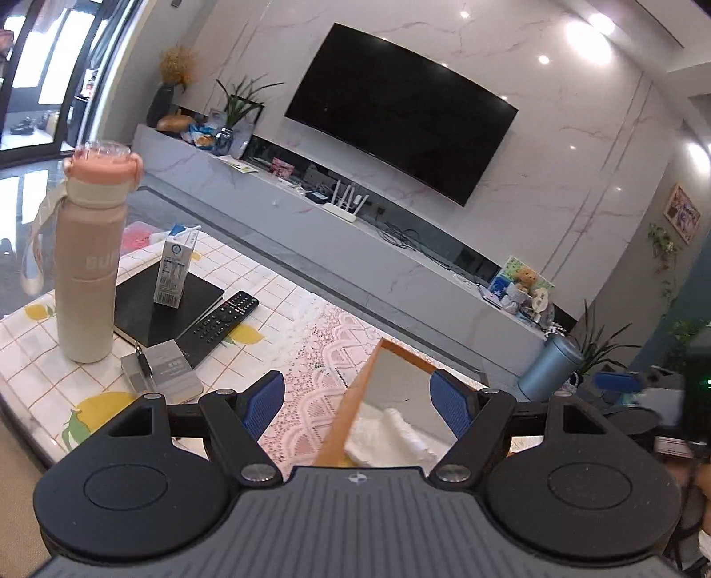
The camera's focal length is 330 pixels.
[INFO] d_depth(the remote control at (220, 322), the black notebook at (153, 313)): 0.06 m
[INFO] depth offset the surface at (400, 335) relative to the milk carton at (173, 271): 1.17 m
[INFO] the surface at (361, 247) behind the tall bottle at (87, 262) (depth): 1.49 m
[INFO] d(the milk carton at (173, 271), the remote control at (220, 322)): 0.10 m
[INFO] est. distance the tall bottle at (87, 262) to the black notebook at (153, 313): 0.18 m
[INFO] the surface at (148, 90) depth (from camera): 1.65 m
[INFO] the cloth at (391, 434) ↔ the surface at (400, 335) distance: 1.14 m
